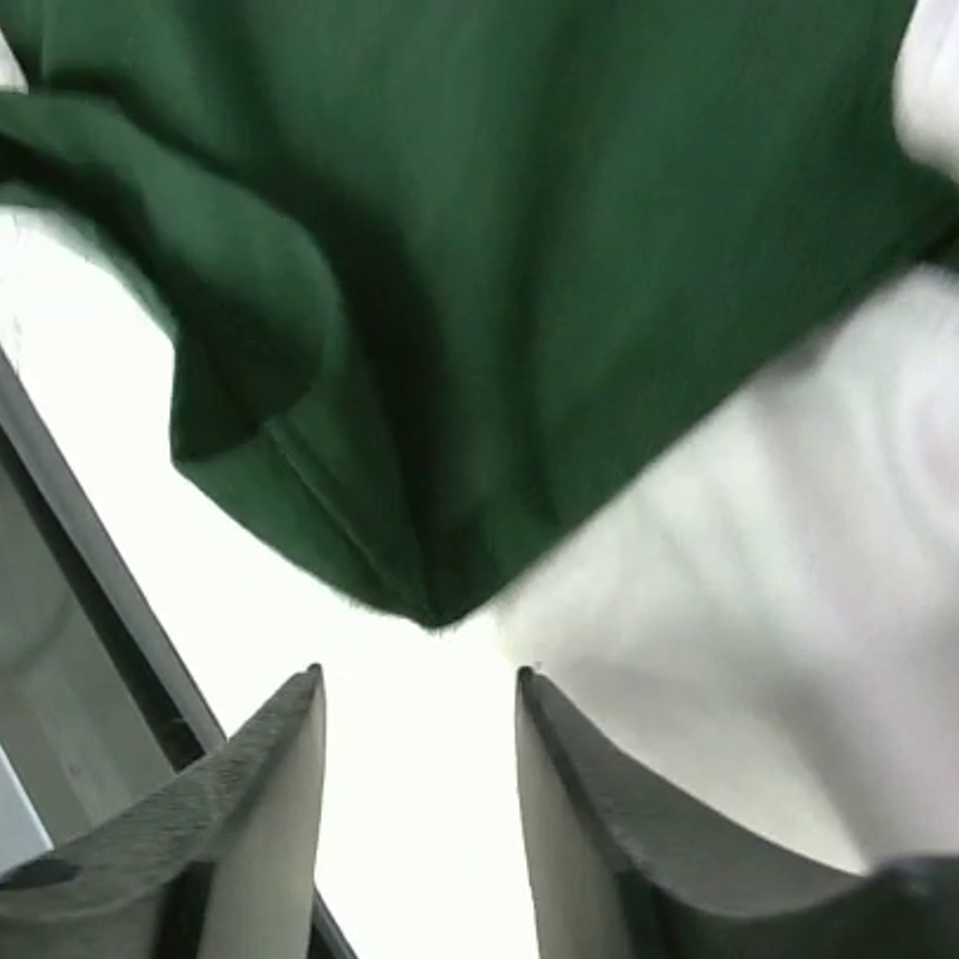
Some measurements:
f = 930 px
The remaining forward travel before the fingers are even with the green cloth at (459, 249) is 4.5 centimetres.
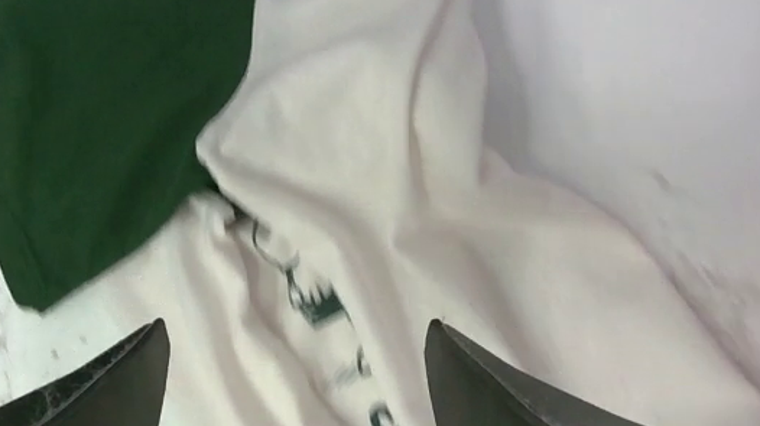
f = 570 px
The remaining forward travel before the fingers are even with the green cloth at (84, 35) is 20.5 centimetres.
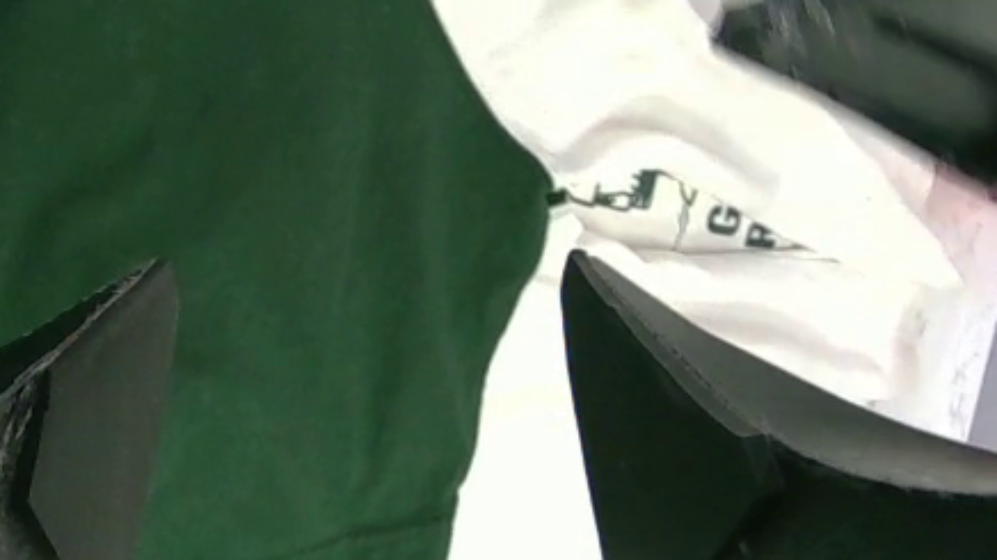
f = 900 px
The remaining forward travel before the fingers are even with the green cloth at (174, 51) is 9.6 centimetres.
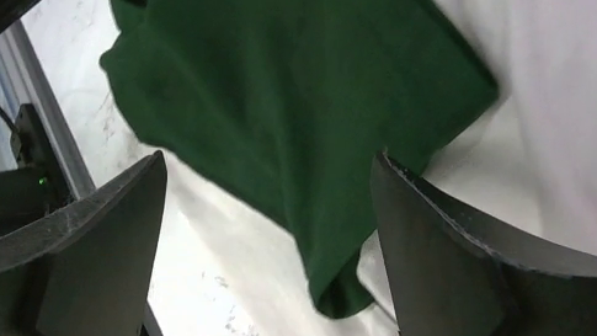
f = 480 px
The remaining forward travel before the fingers are even with the green cloth at (284, 56) is 8.6 centimetres.
